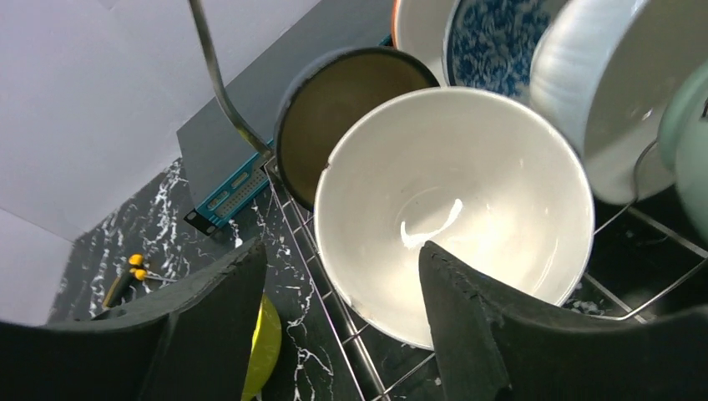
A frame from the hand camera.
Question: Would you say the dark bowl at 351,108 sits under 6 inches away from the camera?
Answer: no

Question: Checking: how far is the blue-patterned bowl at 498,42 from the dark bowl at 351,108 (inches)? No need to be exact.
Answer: 5 inches

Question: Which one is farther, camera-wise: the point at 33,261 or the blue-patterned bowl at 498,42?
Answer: the point at 33,261

